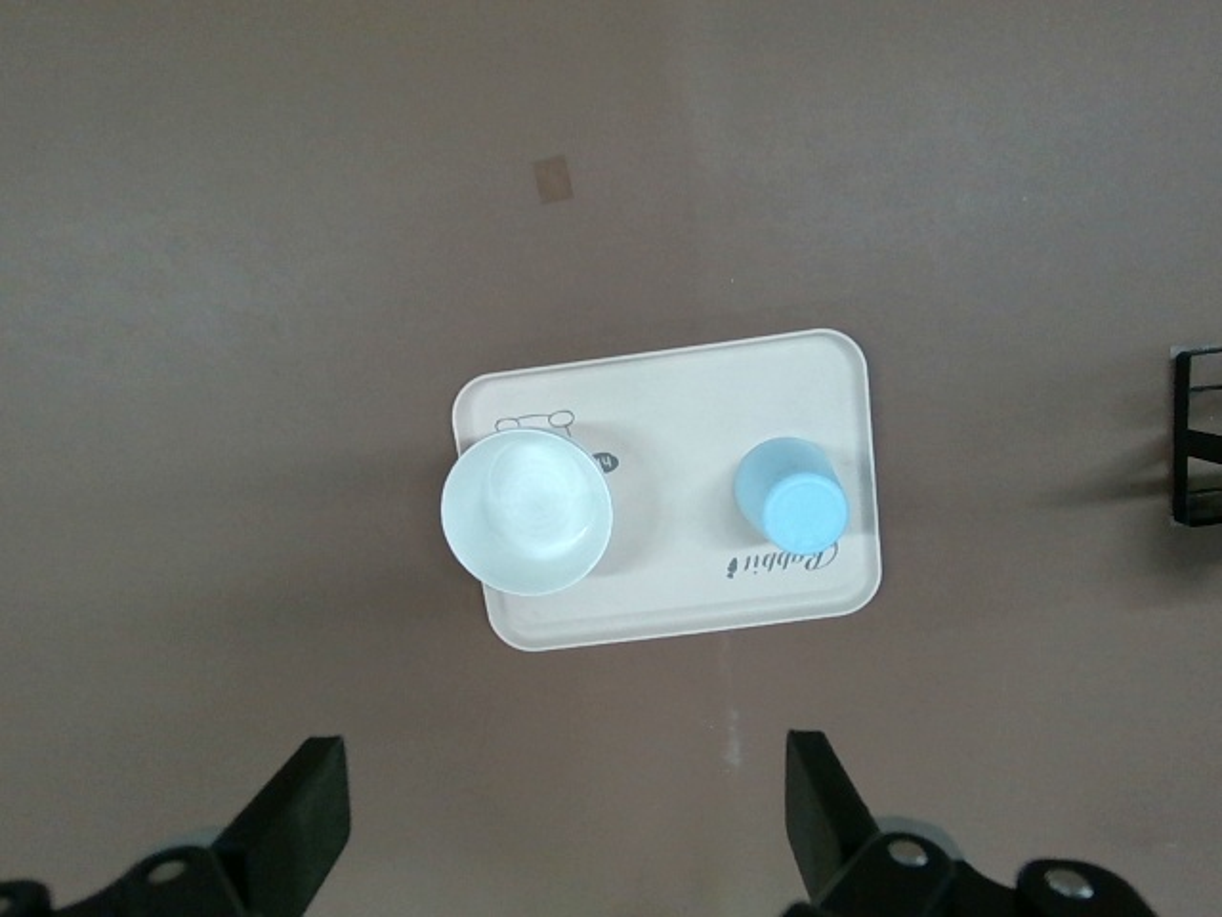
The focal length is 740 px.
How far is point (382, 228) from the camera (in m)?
0.534
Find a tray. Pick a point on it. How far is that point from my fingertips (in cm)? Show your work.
Where the fingertips would meet: at (570, 746), depth ≈ 16.4 cm
Tray: at (669, 421), depth ≈ 55.5 cm
Forward = object depth − fingertip depth = 55.5 − 16.4 = 39.1 cm
Right of the fingertips ≈ 4.9 cm
Down from the fingertips ≈ -9.6 cm
Distance = √(forward² + right² + down²) = √(39.1² + 4.9² + (-9.6)²) = 40.6 cm
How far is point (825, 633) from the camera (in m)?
0.586
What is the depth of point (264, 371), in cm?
55.8
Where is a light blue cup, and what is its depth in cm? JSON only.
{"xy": [787, 486], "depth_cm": 46.9}
